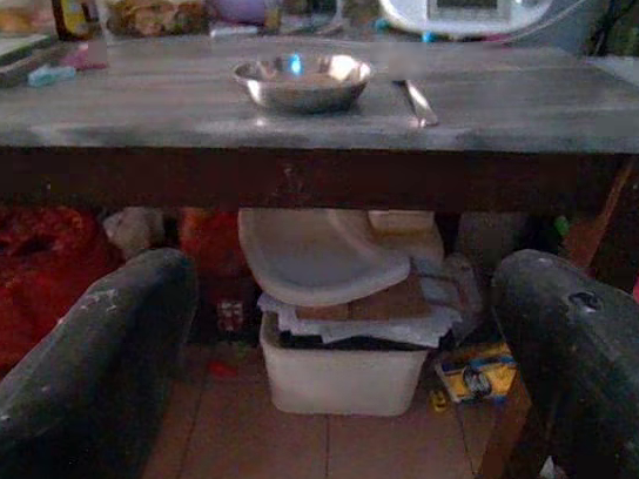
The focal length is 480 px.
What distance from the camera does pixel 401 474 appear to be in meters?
0.91

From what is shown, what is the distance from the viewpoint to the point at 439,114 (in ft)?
1.49

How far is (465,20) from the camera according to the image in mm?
733

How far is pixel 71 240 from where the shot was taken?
737 mm

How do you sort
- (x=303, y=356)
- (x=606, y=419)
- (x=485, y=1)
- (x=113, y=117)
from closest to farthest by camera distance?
(x=606, y=419), (x=113, y=117), (x=485, y=1), (x=303, y=356)

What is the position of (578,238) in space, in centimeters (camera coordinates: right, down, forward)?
(28.6, -0.1, 53.0)

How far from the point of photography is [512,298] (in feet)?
0.31

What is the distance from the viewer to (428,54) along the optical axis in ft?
2.24

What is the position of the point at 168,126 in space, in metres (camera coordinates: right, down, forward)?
(-0.130, -0.098, 0.421)

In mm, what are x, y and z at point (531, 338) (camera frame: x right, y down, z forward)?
(38, 18, 85)

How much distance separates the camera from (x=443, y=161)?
1.506ft

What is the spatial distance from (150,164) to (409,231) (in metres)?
0.68

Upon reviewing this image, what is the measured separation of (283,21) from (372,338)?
58.6 cm

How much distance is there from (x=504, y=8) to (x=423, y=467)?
0.81 meters

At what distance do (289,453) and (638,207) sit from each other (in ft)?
2.46

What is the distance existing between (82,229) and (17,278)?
0.13 m

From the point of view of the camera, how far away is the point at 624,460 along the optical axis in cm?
6.1

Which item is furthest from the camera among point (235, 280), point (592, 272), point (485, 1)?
point (235, 280)

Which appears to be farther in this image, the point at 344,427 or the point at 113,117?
the point at 344,427

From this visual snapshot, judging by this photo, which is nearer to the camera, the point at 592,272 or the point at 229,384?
the point at 592,272

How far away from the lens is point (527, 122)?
0.44 m

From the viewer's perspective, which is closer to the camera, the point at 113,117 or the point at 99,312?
the point at 99,312

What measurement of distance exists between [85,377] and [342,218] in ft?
3.37
